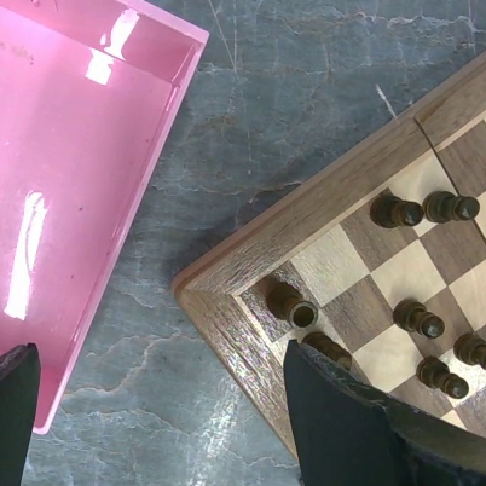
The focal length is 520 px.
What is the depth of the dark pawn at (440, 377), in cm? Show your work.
Real size ≈ 2.7 cm
Endpoints: (419, 363), (465, 394)
Apparent size = √((465 - 419)² + (394 - 363)²) = 55 px
Depth = focal length × real size / apparent size = 520 × 2.7 / 55 = 25.5 cm
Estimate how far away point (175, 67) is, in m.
0.225
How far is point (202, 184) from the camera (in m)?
0.271
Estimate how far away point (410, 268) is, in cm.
26.2
